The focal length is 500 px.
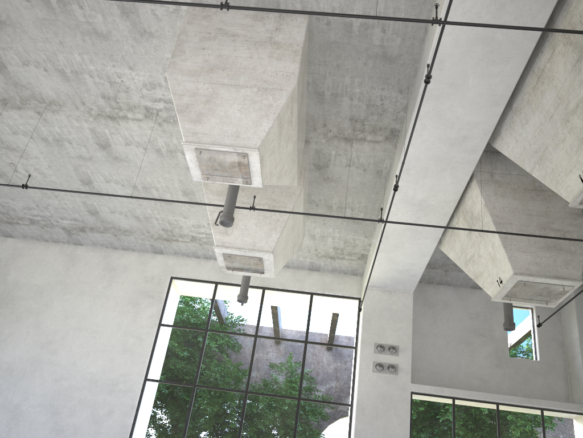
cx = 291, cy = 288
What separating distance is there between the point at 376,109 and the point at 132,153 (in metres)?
5.72

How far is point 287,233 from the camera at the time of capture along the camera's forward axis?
10.1m

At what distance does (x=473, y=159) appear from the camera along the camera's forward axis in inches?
364

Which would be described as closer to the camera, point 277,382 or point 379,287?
point 379,287

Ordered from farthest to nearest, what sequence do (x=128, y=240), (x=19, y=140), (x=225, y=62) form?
(x=128, y=240) → (x=19, y=140) → (x=225, y=62)

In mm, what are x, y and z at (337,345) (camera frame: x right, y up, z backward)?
(1339, -1669, -14610)

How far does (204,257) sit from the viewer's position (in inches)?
623

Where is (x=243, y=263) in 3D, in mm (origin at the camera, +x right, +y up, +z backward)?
(-942, 487, -9787)

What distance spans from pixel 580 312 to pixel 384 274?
5.74 m

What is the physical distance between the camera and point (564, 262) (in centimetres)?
897

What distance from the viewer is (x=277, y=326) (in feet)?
107

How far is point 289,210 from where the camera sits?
32.0ft

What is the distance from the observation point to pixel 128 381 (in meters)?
14.2

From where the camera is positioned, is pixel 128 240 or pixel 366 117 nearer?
pixel 366 117

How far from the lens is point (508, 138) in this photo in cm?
850

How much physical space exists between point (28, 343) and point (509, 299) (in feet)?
42.9

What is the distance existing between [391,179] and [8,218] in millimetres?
11671

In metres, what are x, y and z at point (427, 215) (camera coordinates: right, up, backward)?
(2.99, 1.60, -11.02)

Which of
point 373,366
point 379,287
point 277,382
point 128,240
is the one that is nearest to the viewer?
point 373,366

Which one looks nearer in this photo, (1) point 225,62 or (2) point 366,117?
(1) point 225,62

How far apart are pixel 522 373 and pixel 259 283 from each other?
809cm

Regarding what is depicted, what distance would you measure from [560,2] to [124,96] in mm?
7680

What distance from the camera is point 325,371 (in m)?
33.3
